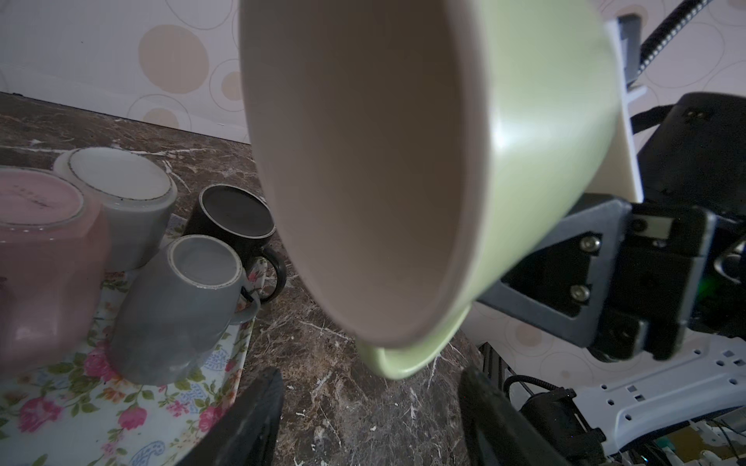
[request] To move the white cup at 133,188 closer to the middle of the picture, which way would it have to go, left or right?
[reply] right
[request] With pixel x growing to the right, is the x of the black mug at 231,216 minus the x of the pink cup at 66,259 positive or negative?
[reply] positive
[request] To keep the pink cup at 66,259 in view, which half of the photo should you cover, the right or left?
[reply] right
[request] For someone looking through this camera's viewfinder, is the black mug at 231,216 on their left or right?
[reply] left
